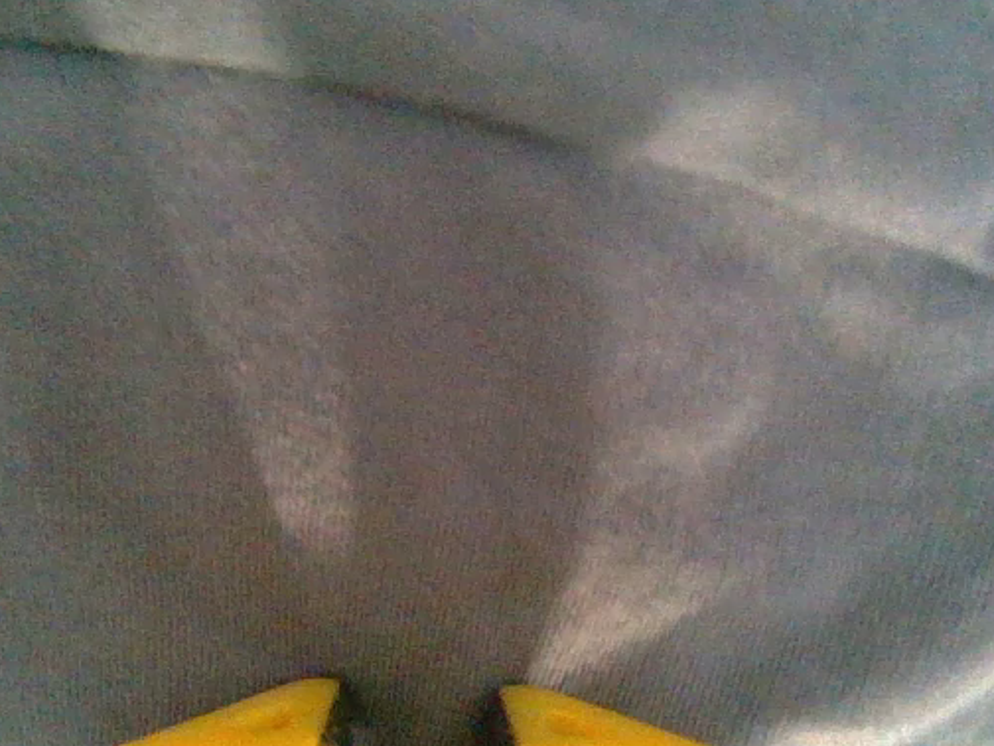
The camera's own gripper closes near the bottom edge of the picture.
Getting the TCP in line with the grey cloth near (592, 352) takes 1.8 cm to the right and 4.4 cm up.
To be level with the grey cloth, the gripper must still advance 0.9 cm.
